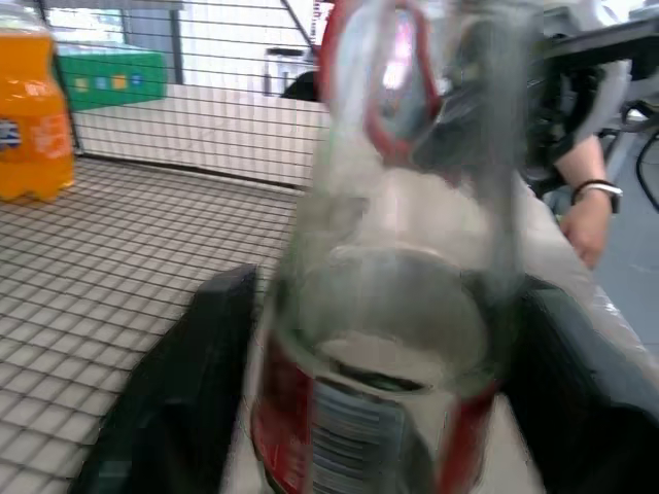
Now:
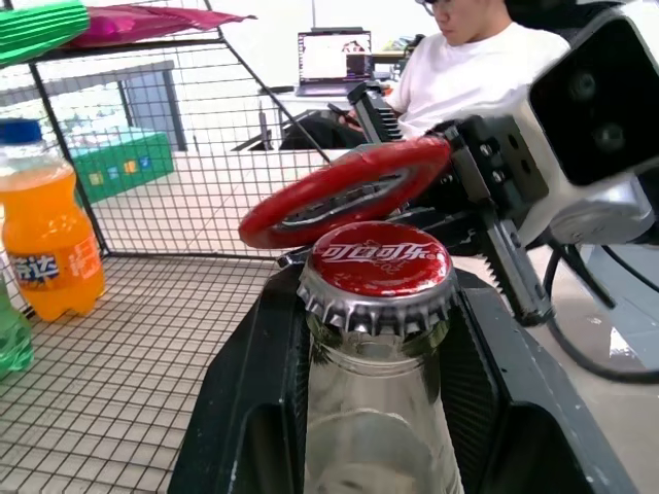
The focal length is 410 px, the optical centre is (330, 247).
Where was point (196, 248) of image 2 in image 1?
[177, 160]
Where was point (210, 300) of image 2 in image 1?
[185, 206]
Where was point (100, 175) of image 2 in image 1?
[87, 81]
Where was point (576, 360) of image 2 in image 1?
hidden
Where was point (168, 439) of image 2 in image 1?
[114, 317]
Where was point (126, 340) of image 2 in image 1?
[87, 227]
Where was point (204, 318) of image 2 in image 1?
[176, 220]
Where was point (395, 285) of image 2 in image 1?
moved
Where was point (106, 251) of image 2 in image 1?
[81, 151]
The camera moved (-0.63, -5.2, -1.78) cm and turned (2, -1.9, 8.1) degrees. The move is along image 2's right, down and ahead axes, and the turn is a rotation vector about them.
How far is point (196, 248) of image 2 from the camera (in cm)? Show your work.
In image 1: (177, 160)
Lens distortion: small
Without the rotation = (177, 160) rotated by (-2, 1.9, -8.1) degrees = (184, 197)
Parallax in y = 197 - 248 = -51 px
Pixels from centre = 197 - 247 = -50 px
Depth = (focal length * move down - pixels from centre * move ahead) / parallax = (410 * (-5.2) - (-50) * (-1.78)) / (-51) = (-2132 - 89) / (-51) = -2221 / (-51) = 43.5 cm
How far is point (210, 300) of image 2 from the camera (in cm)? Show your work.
In image 1: (185, 206)
Lens distortion: small
Without the rotation = (185, 206) rotated by (-2, 1.9, -8.1) degrees = (197, 240)
Parallax in y = 240 - 300 = -60 px
Pixels from centre = 240 - 247 = -7 px
Depth = (focal length * move down - pixels from centre * move ahead) / parallax = (410 * (-5.2) - (-7) * (-1.78)) / (-60) = (-2132 - 12.46) / (-60) = -2144.46 / (-60) = 35.7 cm
